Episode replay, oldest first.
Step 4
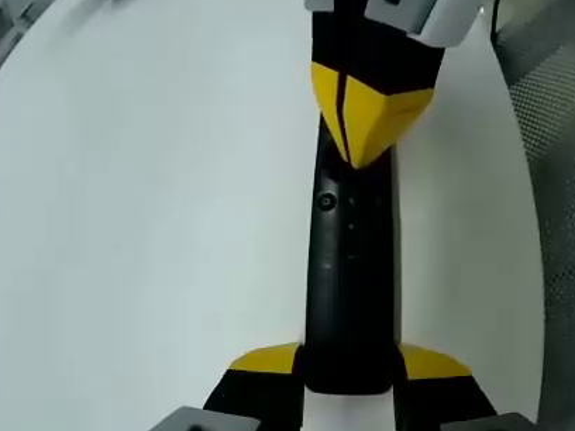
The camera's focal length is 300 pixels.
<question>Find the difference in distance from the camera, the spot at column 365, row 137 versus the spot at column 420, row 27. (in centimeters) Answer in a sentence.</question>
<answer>The offset in depth of the spot at column 365, row 137 relative to the spot at column 420, row 27 is 4.3cm.</answer>
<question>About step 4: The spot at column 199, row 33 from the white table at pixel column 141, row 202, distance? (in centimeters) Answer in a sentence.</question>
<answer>The distance separating the spot at column 199, row 33 and the white table at pixel column 141, row 202 is roughly 16.0cm.</answer>
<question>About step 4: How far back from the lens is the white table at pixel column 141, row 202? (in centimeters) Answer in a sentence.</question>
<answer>From where the picture was taken, the white table at pixel column 141, row 202 is about 17.4cm away.</answer>
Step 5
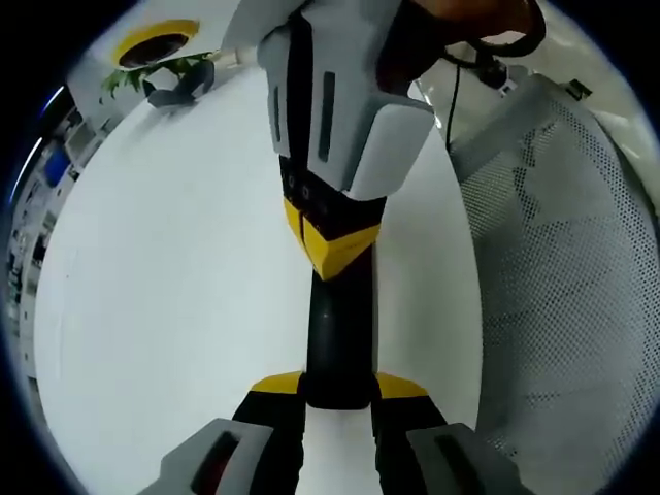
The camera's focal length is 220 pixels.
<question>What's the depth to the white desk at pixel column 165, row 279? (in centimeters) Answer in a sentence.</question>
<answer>Seen from the camera, the white desk at pixel column 165, row 279 lies at a depth of 14.4cm.</answer>
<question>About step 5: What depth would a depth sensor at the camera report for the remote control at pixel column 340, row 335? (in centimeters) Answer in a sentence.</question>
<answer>The distance between the lens and the remote control at pixel column 340, row 335 is 12.2cm.</answer>
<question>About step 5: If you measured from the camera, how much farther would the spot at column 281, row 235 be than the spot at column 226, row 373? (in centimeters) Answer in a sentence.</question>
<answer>The difference in camera distance, the spot at column 281, row 235 minus the spot at column 226, row 373, is 3.8cm.</answer>
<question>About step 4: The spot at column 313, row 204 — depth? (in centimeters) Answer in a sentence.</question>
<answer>From where the picture was taken, the spot at column 313, row 204 is about 14.1cm away.</answer>
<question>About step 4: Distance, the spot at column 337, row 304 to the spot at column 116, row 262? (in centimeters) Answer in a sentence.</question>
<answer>The spot at column 337, row 304 and the spot at column 116, row 262 sit about 13.6cm from each other.</answer>
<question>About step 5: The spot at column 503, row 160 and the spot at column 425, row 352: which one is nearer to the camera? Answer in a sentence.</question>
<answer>Of the spot at column 503, row 160 and the spot at column 425, row 352, the one in front from the camera's view is the spot at column 425, row 352.</answer>
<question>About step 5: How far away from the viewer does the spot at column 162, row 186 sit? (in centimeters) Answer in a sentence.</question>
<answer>The estimated depth of the spot at column 162, row 186 from the camera is 18.6cm.</answer>
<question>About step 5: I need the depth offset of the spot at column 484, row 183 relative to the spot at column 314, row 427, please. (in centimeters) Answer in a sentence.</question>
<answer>How much farther the spot at column 484, row 183 is than the spot at column 314, row 427 from the camera: 6.3cm.</answer>
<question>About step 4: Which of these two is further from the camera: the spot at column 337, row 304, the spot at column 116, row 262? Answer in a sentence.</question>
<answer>Of the spot at column 337, row 304 and the spot at column 116, row 262, the one sitting further away is the spot at column 116, row 262.</answer>
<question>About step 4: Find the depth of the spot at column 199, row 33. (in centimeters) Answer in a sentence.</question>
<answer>Along the camera's viewing axis, the spot at column 199, row 33 is 22.5cm out.</answer>
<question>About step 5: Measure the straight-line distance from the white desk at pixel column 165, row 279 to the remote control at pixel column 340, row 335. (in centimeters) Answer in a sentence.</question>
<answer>The segment joining the white desk at pixel column 165, row 279 and the remote control at pixel column 340, row 335 has a length of 15.6cm.</answer>
